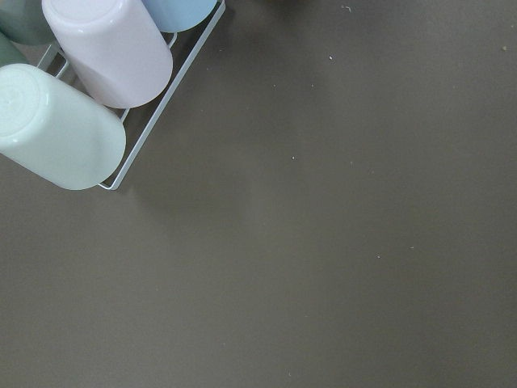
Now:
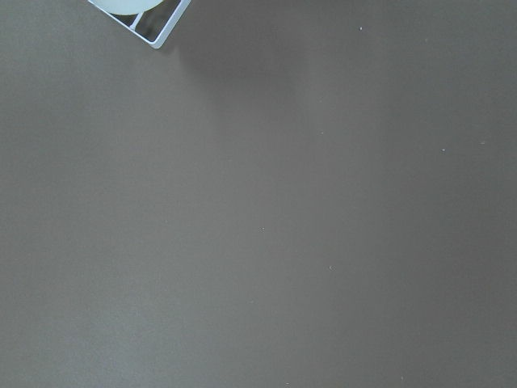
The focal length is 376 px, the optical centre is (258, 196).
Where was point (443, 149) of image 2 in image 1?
[379, 256]
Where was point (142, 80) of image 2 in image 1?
[103, 219]
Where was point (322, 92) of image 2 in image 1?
[266, 215]
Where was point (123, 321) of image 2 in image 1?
out of view
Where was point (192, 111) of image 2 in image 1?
[151, 243]
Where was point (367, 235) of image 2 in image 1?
[321, 340]
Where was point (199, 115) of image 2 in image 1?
[157, 245]
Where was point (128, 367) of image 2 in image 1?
out of view
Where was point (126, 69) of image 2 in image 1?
[88, 211]
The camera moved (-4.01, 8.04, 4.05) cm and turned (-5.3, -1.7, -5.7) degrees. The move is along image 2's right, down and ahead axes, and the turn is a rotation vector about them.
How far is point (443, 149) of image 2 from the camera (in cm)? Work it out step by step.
In image 1: (379, 256)
Lens distortion: small
With the camera's turn undone = (379, 256) rotated by (5.3, 1.7, 5.7) degrees = (385, 233)
Parallax in y = 233 − 149 = 84 px
Pixels from centre = 233 − 196 = 37 px
Depth = (focal length × move down − pixels from centre × move ahead) ÷ parallax = (376 × 8.04 − 37 × 4.05) ÷ 84 = (3023.04 − 149.85) ÷ 84 = 2873.19 ÷ 84 = 34.2 cm
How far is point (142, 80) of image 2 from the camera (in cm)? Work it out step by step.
In image 1: (103, 219)
Lens distortion: small
With the camera's turn undone = (103, 219) rotated by (5.3, 1.7, 5.7) degrees = (116, 169)
Parallax in y = 169 − 80 = 89 px
Pixels from centre = 169 − 196 = -27 px
Depth = (focal length × move down − pixels from centre × move ahead) ÷ parallax = (376 × 8.04 − (-27) × 4.05) ÷ 89 = (3023.04 − (-109.35)) ÷ 89 = 3132.39 ÷ 89 = 35.2 cm
